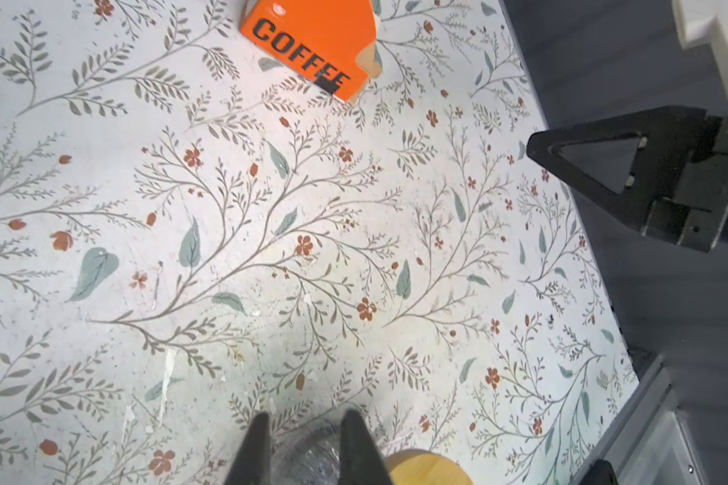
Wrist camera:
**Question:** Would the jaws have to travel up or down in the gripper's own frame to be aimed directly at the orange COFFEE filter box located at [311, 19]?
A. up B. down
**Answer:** A

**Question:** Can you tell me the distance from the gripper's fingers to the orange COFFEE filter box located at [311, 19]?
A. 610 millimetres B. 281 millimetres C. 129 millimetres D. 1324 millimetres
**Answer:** B

